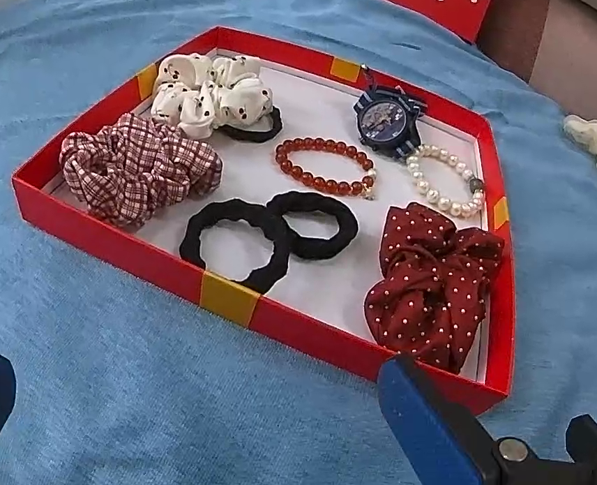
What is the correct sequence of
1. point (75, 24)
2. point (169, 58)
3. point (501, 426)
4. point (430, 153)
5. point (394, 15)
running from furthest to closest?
point (394, 15)
point (75, 24)
point (430, 153)
point (169, 58)
point (501, 426)

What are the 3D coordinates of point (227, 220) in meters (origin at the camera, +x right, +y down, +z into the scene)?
(-0.037, -0.011, 0.224)

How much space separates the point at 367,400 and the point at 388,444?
2.2cm

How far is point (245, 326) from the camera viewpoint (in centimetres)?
18.7

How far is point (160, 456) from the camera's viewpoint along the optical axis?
145mm

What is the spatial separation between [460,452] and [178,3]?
534mm

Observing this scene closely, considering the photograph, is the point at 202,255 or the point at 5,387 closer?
the point at 5,387

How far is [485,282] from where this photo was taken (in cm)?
21.6

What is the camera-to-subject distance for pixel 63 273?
18.5 cm

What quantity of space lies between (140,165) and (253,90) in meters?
0.087

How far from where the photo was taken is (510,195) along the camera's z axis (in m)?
0.323

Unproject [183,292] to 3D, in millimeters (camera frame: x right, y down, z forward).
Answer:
(-51, 23, 187)

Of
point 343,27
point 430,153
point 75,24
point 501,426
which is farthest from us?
point 343,27

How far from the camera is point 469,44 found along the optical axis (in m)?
0.569

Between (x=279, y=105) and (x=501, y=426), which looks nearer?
(x=501, y=426)

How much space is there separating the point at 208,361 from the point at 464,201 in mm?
210

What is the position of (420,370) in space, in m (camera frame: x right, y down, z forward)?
(0.033, 0.033, 0.105)

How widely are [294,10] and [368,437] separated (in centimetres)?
51.2

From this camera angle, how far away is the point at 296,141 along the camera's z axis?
0.910 feet

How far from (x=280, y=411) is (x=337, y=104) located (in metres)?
0.252

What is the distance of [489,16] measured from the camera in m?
0.582

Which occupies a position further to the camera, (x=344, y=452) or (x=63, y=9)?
(x=63, y=9)

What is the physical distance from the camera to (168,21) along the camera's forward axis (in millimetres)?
399
